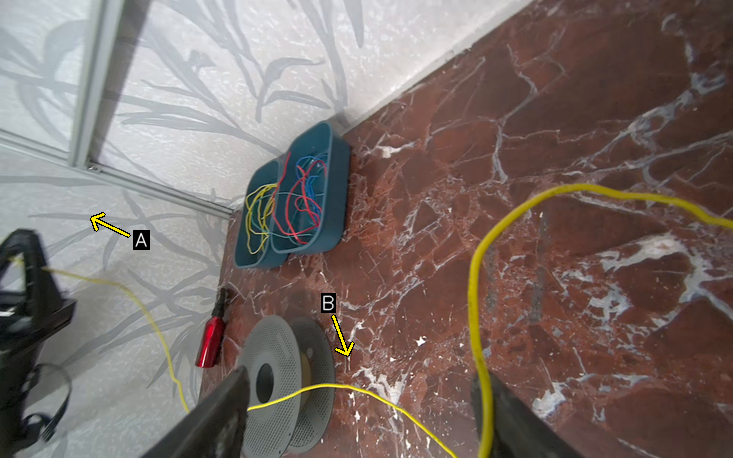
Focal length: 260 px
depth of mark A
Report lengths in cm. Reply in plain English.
Looking through the camera, mark A is about 69.0 centimetres away.

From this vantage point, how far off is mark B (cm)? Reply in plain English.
Mark B lies at roughly 40.4 centimetres from the camera.

